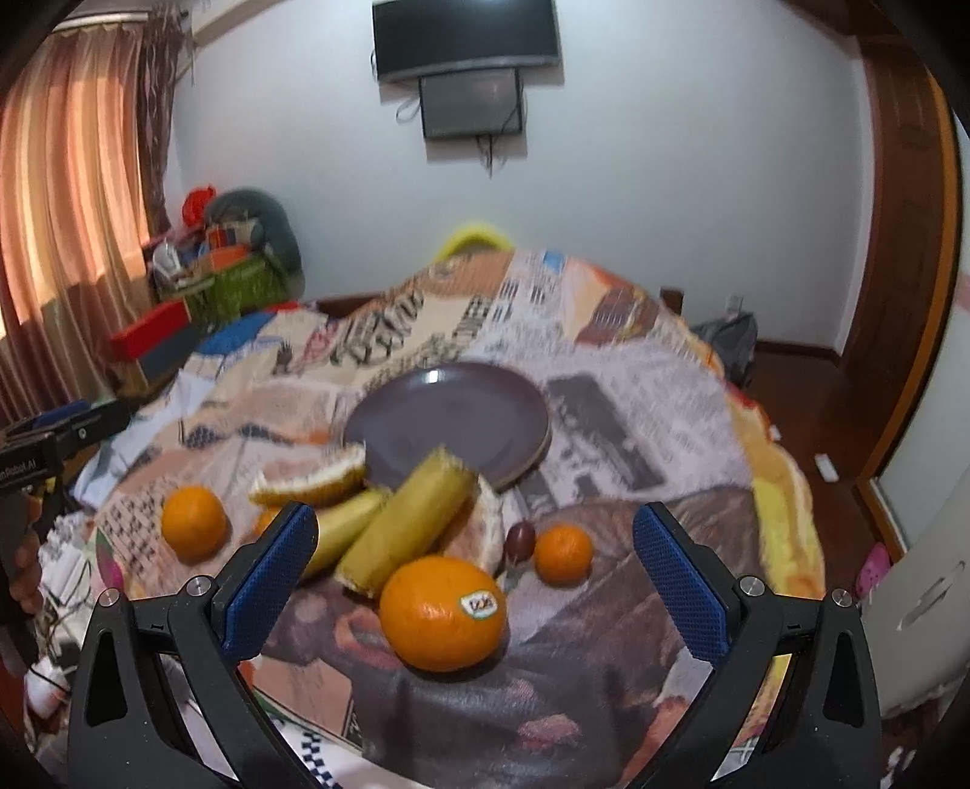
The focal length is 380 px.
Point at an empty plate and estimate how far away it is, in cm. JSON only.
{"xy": [448, 418], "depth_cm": 37.0}
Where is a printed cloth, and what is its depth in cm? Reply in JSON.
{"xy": [637, 388], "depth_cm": 39.1}
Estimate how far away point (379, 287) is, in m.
1.688
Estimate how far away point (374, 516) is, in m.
0.240
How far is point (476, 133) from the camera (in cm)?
117.3
